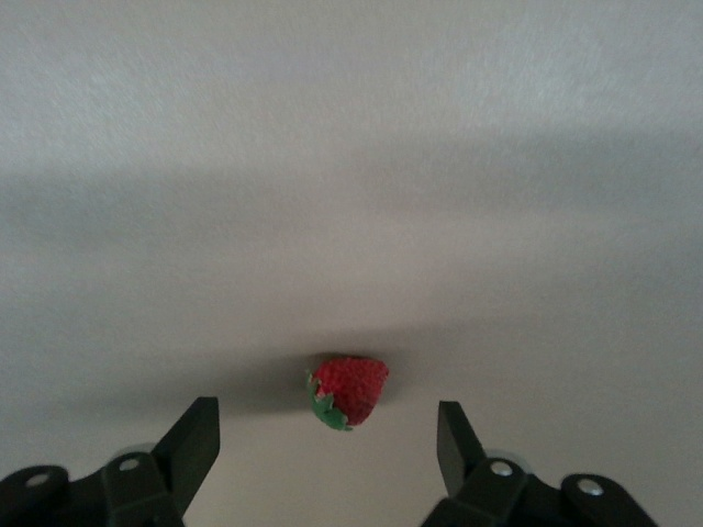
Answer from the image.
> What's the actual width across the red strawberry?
0.031 m.
